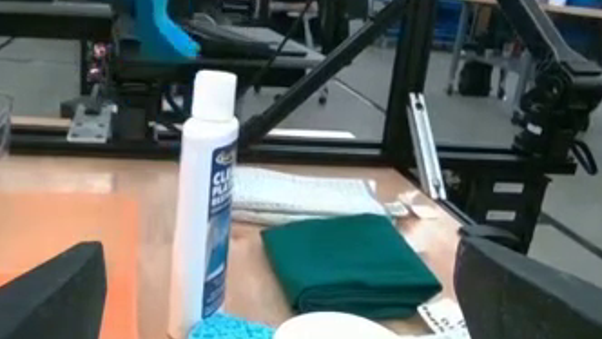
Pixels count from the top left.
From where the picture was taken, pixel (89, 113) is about 810 millimetres away.
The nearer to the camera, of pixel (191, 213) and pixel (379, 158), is pixel (191, 213).
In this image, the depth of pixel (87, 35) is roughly 1064 millimetres.
